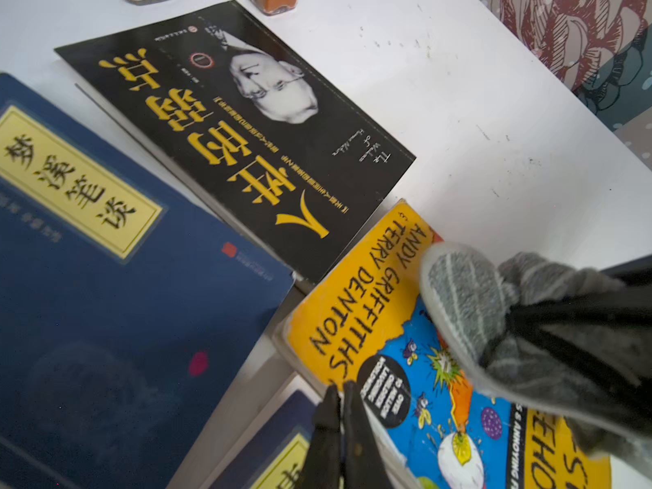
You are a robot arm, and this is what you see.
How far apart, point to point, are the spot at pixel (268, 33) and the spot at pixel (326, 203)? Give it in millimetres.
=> about 186 mm
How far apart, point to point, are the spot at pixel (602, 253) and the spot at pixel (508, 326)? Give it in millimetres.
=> about 239 mm
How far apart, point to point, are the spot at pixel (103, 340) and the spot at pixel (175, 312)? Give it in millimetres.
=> about 32 mm
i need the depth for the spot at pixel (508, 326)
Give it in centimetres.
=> about 15.1 cm
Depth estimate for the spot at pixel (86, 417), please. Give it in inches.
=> about 5.2 in
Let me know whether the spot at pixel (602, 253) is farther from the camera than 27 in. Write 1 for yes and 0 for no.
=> 0
